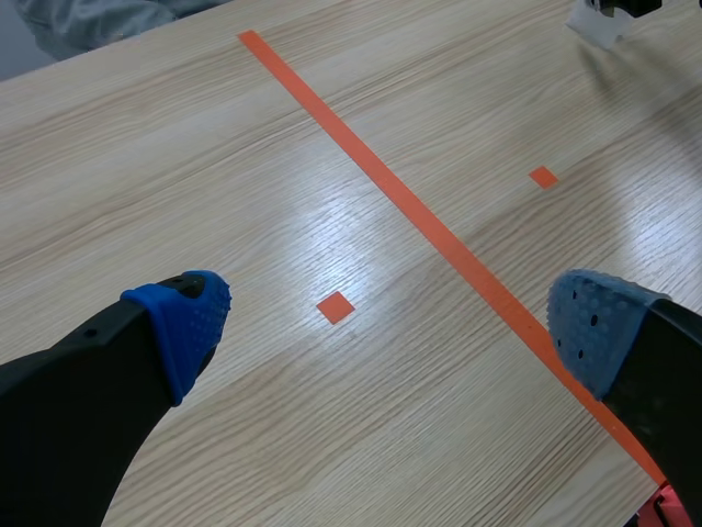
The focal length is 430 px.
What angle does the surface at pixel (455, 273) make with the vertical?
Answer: 90°.
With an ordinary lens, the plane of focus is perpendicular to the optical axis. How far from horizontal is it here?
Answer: 28°.
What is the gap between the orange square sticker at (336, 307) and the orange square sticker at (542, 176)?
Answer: 19.2 cm.
